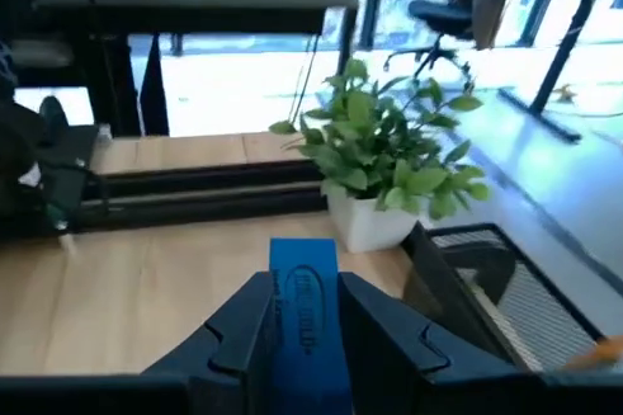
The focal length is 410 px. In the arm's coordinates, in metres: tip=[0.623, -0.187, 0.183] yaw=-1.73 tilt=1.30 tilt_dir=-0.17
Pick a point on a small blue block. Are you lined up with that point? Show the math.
Small blue block: at (302, 322)
Where the gripper would land, going straight down: (309, 288)
Error right in the image: about -0.003 m
Error up in the image: about -0.013 m
Image right, in the arm's axes = (cos(yaw), sin(yaw)) = (cos(-1.73), sin(-1.73)) = (-0.159, -0.987)
Image up, in the arm's axes = (-sin(yaw), cos(yaw)) = (0.987, -0.159)
Move = error right * image right + error up * image up = -0.003 * (-0.159, -0.987) + (-0.013) * (0.987, -0.159) = (-0.012, 0.005) m
Goal = tip + move = (0.623, -0.187) + (-0.012, 0.005) = (0.611, -0.182) m
Length of the move = sqrt((-0.012)^2 + 0.005^2) = 0.013 m
Lined up (within 0.02 m)? 0.013 < 0.02, so yes
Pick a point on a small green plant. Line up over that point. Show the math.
Small green plant: at (388, 150)
Where the gripper would land, going straight down: (309, 288)
Error right in the image: about 0.078 m
Error up in the image: about 0.199 m
Image right, in the arm's axes = (cos(yaw), sin(yaw)) = (cos(-1.73), sin(-1.73)) = (-0.159, -0.987)
Image up, in the arm's axes = (-sin(yaw), cos(yaw)) = (0.987, -0.159)
Move = error right * image right + error up * image up = 0.078 * (-0.159, -0.987) + 0.199 * (0.987, -0.159) = (0.184, -0.109) m
Goal = tip + move = (0.623, -0.187) + (0.184, -0.109) = (0.807, -0.296) m
Length of the move = sqrt(0.184^2 + (-0.109)^2) = 0.214 m
Lined up to begin with (within 0.02 m)? 0.214 >= 0.02, so no
